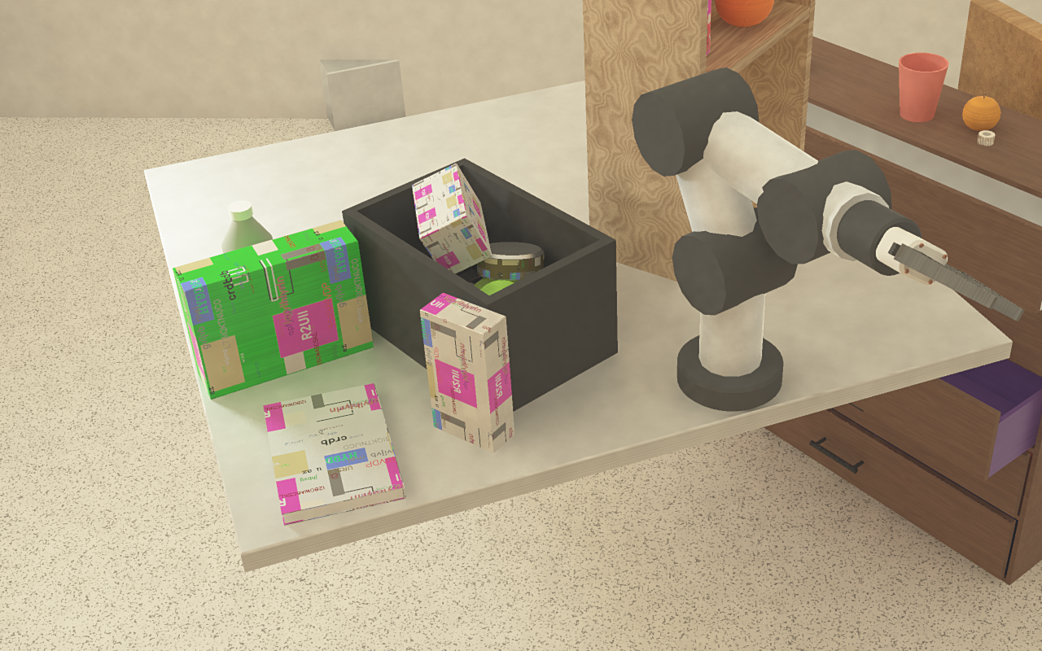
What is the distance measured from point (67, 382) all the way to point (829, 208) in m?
2.238

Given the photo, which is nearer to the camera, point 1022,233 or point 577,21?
point 1022,233

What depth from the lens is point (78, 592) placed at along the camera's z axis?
2.563 metres

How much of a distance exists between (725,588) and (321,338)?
111.2 centimetres

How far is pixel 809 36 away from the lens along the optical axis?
6.193 feet

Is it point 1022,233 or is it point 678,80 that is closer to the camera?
point 678,80

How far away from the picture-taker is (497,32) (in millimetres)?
3966

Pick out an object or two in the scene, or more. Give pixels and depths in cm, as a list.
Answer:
- can (511, 261): 164.7 cm

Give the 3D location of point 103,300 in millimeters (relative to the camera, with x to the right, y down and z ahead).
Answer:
(-1071, -64, 3407)

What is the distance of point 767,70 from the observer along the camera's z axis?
1951 millimetres

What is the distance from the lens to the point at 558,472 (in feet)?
5.048

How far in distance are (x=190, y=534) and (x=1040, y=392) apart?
1632 mm

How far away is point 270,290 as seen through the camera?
163.0 centimetres

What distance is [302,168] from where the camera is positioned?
2.167 m

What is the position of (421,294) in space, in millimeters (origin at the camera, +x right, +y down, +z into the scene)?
(-122, -38, 1626)

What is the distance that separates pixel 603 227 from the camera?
6.115 feet

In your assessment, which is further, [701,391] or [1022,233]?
[1022,233]

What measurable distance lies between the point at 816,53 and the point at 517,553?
1117 mm
